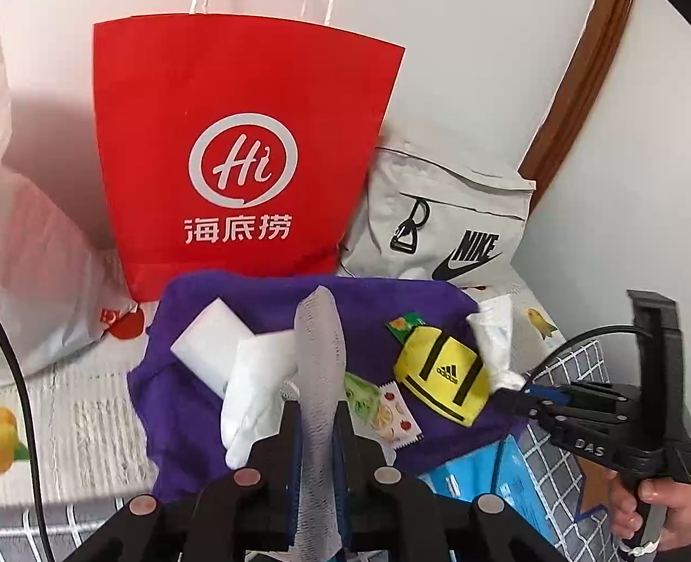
(1) Is the white glove at (260, 389) or is the purple towel at (418, 306) the farther one from the camera?
a) the purple towel b) the white glove
Solution: a
(2) Depth estimate for the red paper bag at (243, 152), please.
a) 23.6 centimeters b) 12.7 centimeters c) 6.9 centimeters
Solution: a
(3) Need the farther of the spot at (520, 478) and the yellow pouch at (443, 375) from the camera.
a) the spot at (520, 478) b) the yellow pouch at (443, 375)
Solution: b
(4) Which of the two, the beige zip bag at (451, 219) or the spot at (154, 291), is further from the camera?
a) the spot at (154, 291) b) the beige zip bag at (451, 219)
Solution: b
(5) Is the spot at (521, 503) nearer the camera than the spot at (81, 132), or is it the reverse?
a) the spot at (521, 503) b) the spot at (81, 132)
Solution: a
(6) The beige zip bag at (451, 219) from the spot at (521, 503), distance?
a) 45.5 centimeters b) 66.4 centimeters c) 21.4 centimeters d) 31.2 centimeters
Solution: d
(7) How far does the spot at (332, 236) lie from the point of view of this shot?
a) 19.4 centimeters b) 33.8 centimeters
Solution: b
